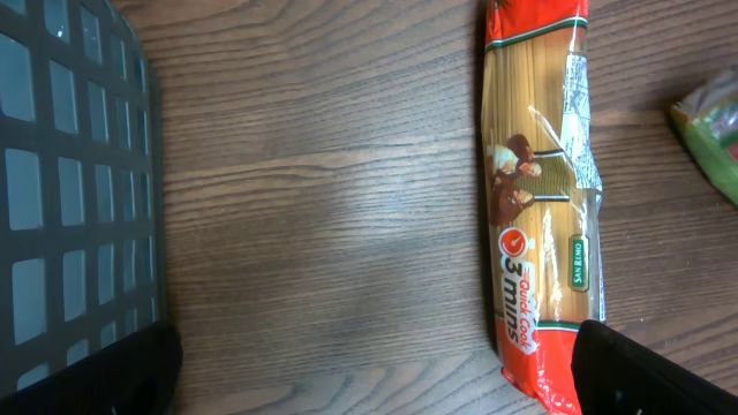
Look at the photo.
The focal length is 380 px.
- Say which is nearer to the lens: the spot at pixel (x=710, y=156) or the pasta packet at (x=541, y=196).
= pasta packet at (x=541, y=196)
- Guess how far the spot at pixel (x=486, y=264) is from the lens. In inches, please.
= 10.8
- Report the depth value at the spot at pixel (x=52, y=279). In inches, please.
= 5.2
- Estimate the distance that separates the pasta packet at (x=541, y=196) and the spot at pixel (x=710, y=156). In inches, please.
= 5.6
